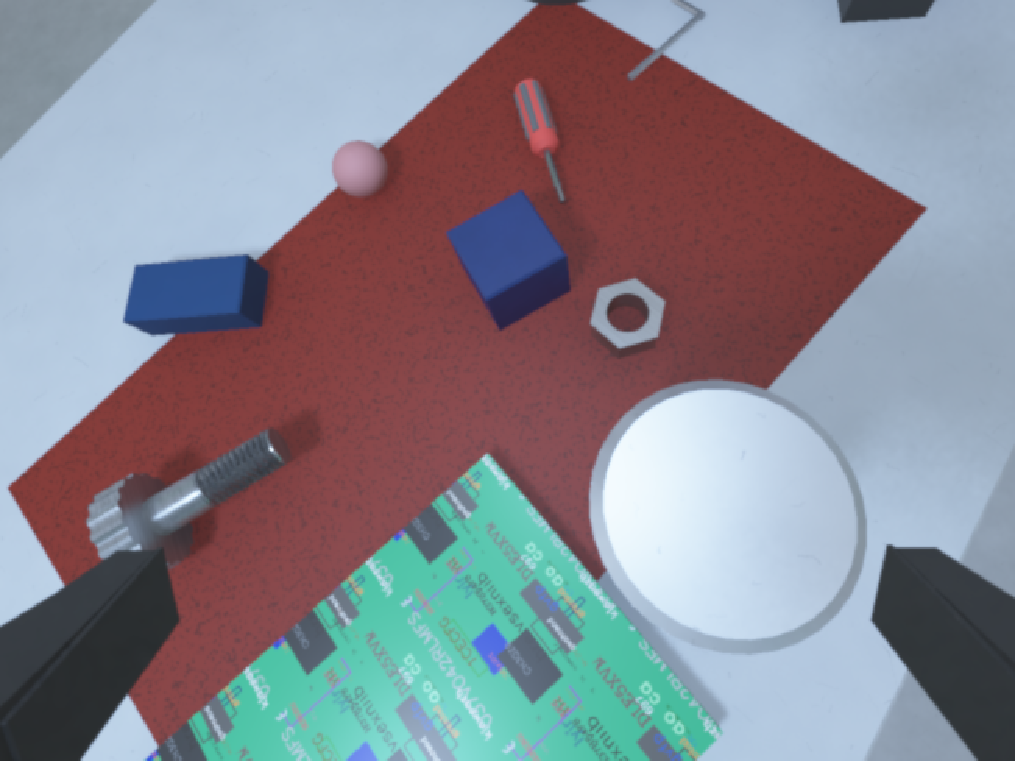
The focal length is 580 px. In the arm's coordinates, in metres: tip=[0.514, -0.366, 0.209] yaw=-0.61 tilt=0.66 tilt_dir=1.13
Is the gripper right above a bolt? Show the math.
Bolt: pixel (162, 513)
Where the gripper would land if lowered straight down: (570, 559)
Gap right in the picture ~ -0.183 m
Gap up in the picture ~ 0.020 m
Picture right, in the arm's axes = (cos(yaw), sin(yaw)) = (cos(-0.61), sin(-0.61)) = (0.820, -0.573)
Picture up, in the arm's axes = (-sin(yaw), cos(yaw)) = (0.573, 0.820)
Move = gap right * picture right + gap up * picture up = -0.183 * (0.820, -0.573) + 0.020 * (0.573, 0.820) = (-0.139, 0.121) m
New position = tip + move = (0.514, -0.366) + (-0.139, 0.121) = (0.375, -0.245) m
Distance to move = sqrt((-0.139)**2 + 0.121**2) = 0.184 m
Lined up (within 0.02 m)? 0.184 >= 0.02, so no
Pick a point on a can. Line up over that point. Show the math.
Can: pixel (728, 516)
Where the gripper would land if lowered straight down: (570, 559)
Gap right in the picture ~ 0.048 m
Gap up in the picture ~ 0.013 m
Picture right, in the arm's axes = (cos(yaw), sin(yaw)) = (cos(-0.61), sin(-0.61)) = (0.820, -0.573)
Picture up, in the arm's axes = (-sin(yaw), cos(yaw)) = (0.573, 0.820)
Move = gap right * picture right + gap up * picture up = 0.048 * (0.820, -0.573) + 0.013 * (0.573, 0.820) = (0.047, -0.017) m
New position = tip + move = (0.514, -0.366) + (0.047, -0.017) = (0.561, -0.383) m
Distance to move = sqrt(0.047**2 + (-0.017)**2) = 0.050 m
Lined up before the move (within 0.02 m)? 0.050 >= 0.02, so no
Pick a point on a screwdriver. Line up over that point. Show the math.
Screwdriver: pixel (538, 127)
Where the gripper would land if lowered straight down: (570, 559)
Gap right in the picture ~ -0.008 m
Gap up in the picture ~ 0.226 m
Picture right, in the arm's axes = (cos(yaw), sin(yaw)) = (cos(-0.61), sin(-0.61)) = (0.820, -0.573)
Picture up, in the arm's axes = (-sin(yaw), cos(yaw)) = (0.573, 0.820)
Move = gap right * picture right + gap up * picture up = -0.008 * (0.820, -0.573) + 0.226 * (0.573, 0.820) = (0.123, 0.190) m
New position = tip + move = (0.514, -0.366) + (0.123, 0.190) = (0.637, -0.176) m
Distance to move = sqrt(0.123**2 + 0.190**2) = 0.226 m
Lined up before the move (within 0.02 m)? 0.226 >= 0.02, so no
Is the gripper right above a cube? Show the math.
Cube: pixel (512, 259)
Where the gripper would land if lowered straight down: (570, 559)
Gap right in the picture ~ -0.020 m
Gap up in the picture ~ 0.131 m
Picture right, in the arm's axes = (cos(yaw), sin(yaw)) = (cos(-0.61), sin(-0.61)) = (0.820, -0.573)
Picture up, in the arm's axes = (-sin(yaw), cos(yaw)) = (0.573, 0.820)
Move = gap right * picture right + gap up * picture up = -0.020 * (0.820, -0.573) + 0.131 * (0.573, 0.820) = (0.059, 0.119) m
New position = tip + move = (0.514, -0.366) + (0.059, 0.119) = (0.573, -0.247) m
Distance to move = sqrt(0.059**2 + 0.119**2) = 0.133 m
Lined up (within 0.02 m)? 0.133 >= 0.02, so no
